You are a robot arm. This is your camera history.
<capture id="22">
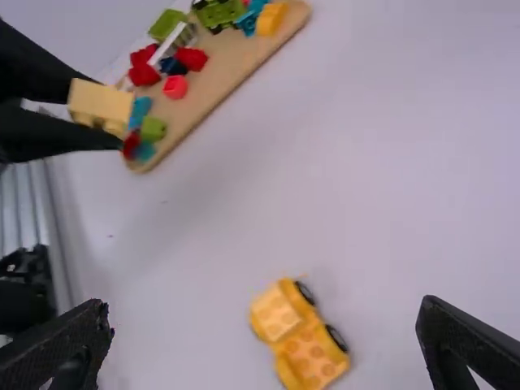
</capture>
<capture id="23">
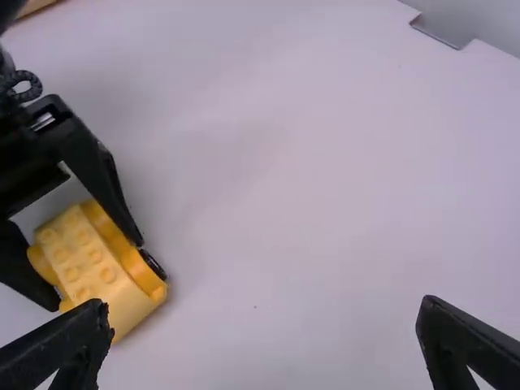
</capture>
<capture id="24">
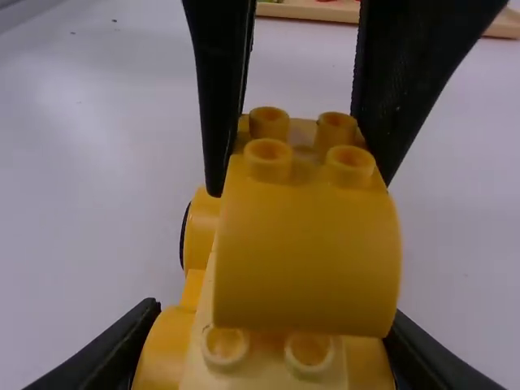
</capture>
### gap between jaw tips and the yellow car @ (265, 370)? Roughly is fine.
4 centimeters

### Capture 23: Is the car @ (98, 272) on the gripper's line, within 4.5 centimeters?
nope

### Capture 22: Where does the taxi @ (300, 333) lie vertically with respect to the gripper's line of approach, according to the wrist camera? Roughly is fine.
15 centimeters down

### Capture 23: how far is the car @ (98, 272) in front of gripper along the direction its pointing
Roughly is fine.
8 centimeters

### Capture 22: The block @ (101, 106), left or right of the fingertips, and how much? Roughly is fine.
9 centimeters left

